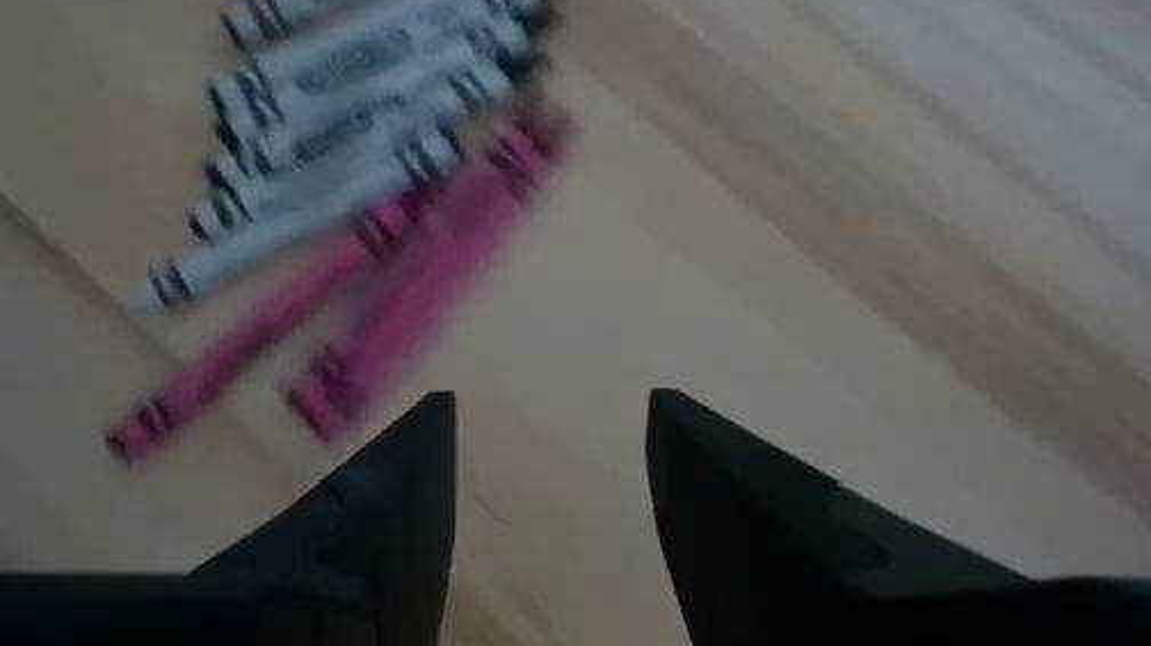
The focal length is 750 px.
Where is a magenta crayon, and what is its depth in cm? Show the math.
Pixel: (387, 224)
Edges: (117, 453), (429, 192)
Size in the image = √((429 − 117)² + (453 − 192)²) = 407 px
True size ≈ 9.0 cm
Distance from the camera = focal length × true size / size in the image = 750 × 9.0 / 407 = 16.6 cm
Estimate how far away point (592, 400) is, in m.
0.17
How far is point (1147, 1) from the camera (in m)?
0.18
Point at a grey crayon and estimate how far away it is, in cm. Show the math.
Pixel: (425, 156)
Edges: (135, 305), (455, 144)
Size in the image = √((455 − 135)² + (305 − 144)²) = 358 px
True size ≈ 8.2 cm
Distance from the camera = focal length × true size / size in the image = 750 × 8.2 / 358 = 17.2 cm
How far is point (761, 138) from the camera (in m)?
0.18
